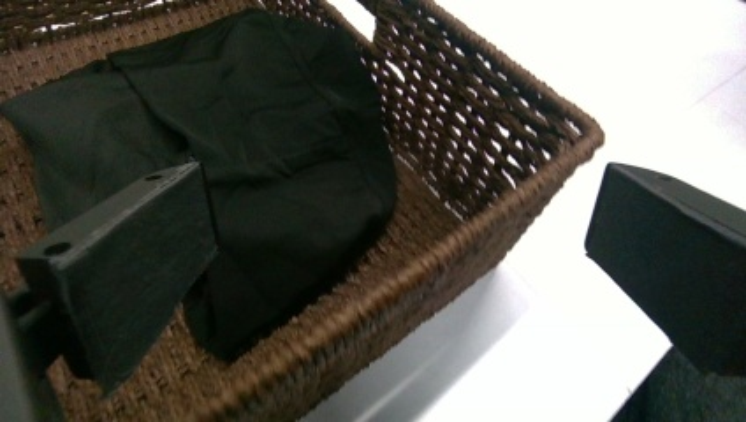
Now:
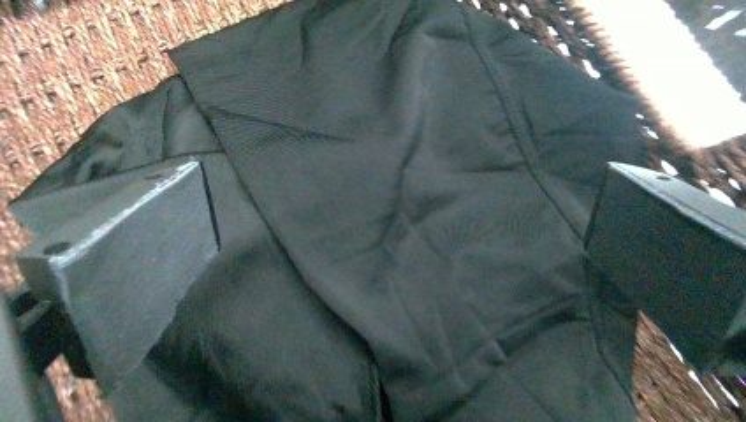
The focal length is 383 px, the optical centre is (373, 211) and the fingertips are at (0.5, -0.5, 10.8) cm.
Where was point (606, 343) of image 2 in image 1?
[369, 174]
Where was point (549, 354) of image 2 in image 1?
[323, 174]
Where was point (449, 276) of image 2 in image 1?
[249, 125]
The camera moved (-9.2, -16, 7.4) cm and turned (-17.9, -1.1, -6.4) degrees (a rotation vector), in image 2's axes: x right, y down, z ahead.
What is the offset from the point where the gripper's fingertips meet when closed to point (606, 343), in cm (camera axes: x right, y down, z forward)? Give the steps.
In image 1: (369, 174)
Lens distortion: small
Corrected for the turn = (369, 174) rotated by (17.9, 1.1, 6.4) degrees = (388, 46)
Parallax in y = 46 − 343 = -297 px
Pixels from centre = 46 − 211 = -165 px
Depth = (focal length × move down − pixels from centre × move ahead) ÷ parallax = (383 × (-16) − (-165) × 7.4) ÷ (-297) = (-6128 − (-1221)) ÷ (-297) = -4907 ÷ (-297) = 16.5 cm
Right of the camera = (x − centre x) × depth ÷ focal length = (606 − 373) × 16.5 ÷ 383 = 10.0 cm
Down from the camera = (y − centre y) × depth ÷ focal length = (343 − 211) × 16.5 ÷ 383 = 5.7 cm
From the fingertips = (right, down, depth) − fingertips = (10.0, 5.7, 16.5) − (0.5, -0.5, 10.8) = (9.5, 6.2, 5.7) cm
Would closing now pinch that exact spot? no
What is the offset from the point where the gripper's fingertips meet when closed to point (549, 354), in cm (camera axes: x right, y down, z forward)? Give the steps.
In image 1: (323, 174)
Lens distortion: small
Corrected for the turn = (323, 174) rotated by (17.9, 1.1, 6.4) degrees = (338, 40)
Parallax in y = 40 − 354 = -314 px
Pixels from centre = 40 − 211 = -171 px
Depth = (focal length × move down − pixels from centre × move ahead) ÷ parallax = (383 × (-16) − (-171) × 7.4) ÷ (-314) = (-6128 − (-1265.4)) ÷ (-314) = -4862.6 ÷ (-314) = 15.5 cm
Right of the camera = (x − centre x) × depth ÷ focal length = (549 − 373) × 15.5 ÷ 383 = 7.1 cm
Down from the camera = (y − centre y) × depth ÷ focal length = (354 − 211) × 15.5 ÷ 383 = 5.8 cm
From the fingertips = (right, down, depth) − fingertips = (7.1, 5.8, 15.5) − (0.5, -0.5, 10.8) = (6.6, 6.3, 4.7) cm
Would closing now pinch that exact spot? no
